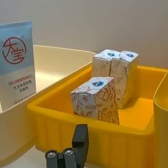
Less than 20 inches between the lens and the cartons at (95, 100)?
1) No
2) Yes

2

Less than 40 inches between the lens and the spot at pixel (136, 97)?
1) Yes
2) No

1

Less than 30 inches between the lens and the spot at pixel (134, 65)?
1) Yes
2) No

1

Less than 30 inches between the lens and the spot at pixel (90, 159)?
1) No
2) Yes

2

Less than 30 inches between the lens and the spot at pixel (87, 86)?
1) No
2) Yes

2

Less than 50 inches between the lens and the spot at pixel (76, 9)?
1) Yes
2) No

1

